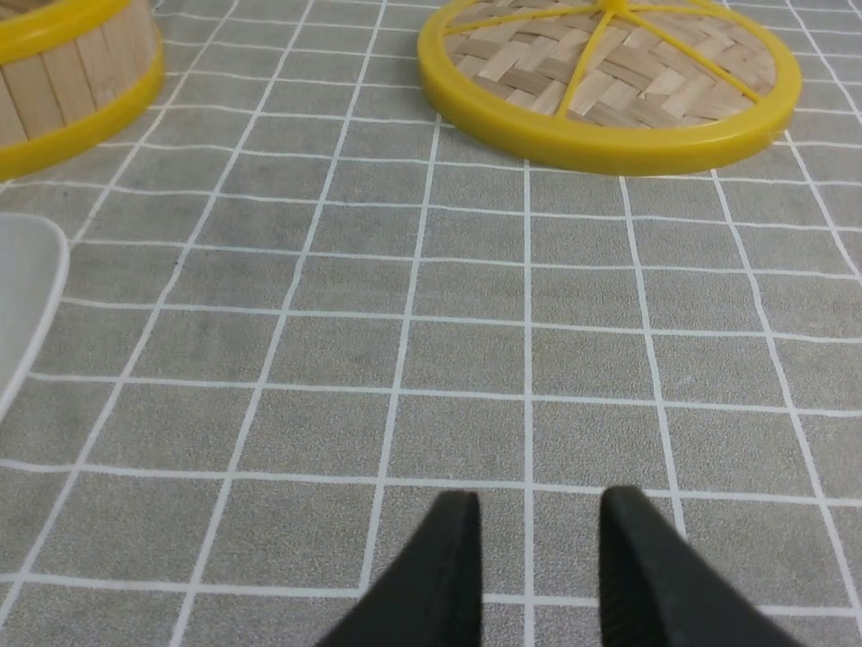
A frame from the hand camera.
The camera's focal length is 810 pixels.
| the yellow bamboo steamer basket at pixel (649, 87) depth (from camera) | 0.435 m |
